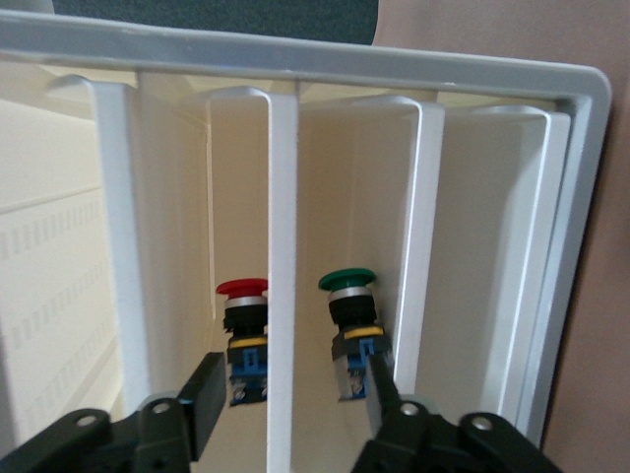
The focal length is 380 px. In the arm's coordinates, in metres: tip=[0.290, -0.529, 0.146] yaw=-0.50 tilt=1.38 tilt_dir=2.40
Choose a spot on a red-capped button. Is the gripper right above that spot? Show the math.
Red-capped button: at (239, 288)
Going straight down, the gripper lands at: (588, 365)
Gap right in the image ≈ -0.086 m
Gap up in the image ≈ 0.044 m
Image right, in the arm's axes = (cos(yaw), sin(yaw)) = (cos(-0.50), sin(-0.50)) = (0.878, -0.479)
Image up, in the arm's axes = (-sin(yaw), cos(yaw)) = (0.479, 0.878)
Move = gap right × image right + gap up × image up = -0.086 × (0.878, -0.479) + 0.044 × (0.479, 0.878) = (-0.054, 0.080) m
Goal = tip + move = (0.290, -0.529) + (-0.054, 0.080) = (0.236, -0.449) m
Distance to move = √((-0.054)² + 0.080²) = 0.097 m
Lined up (within 0.02 m)? 0.097 ≥ 0.02, so no
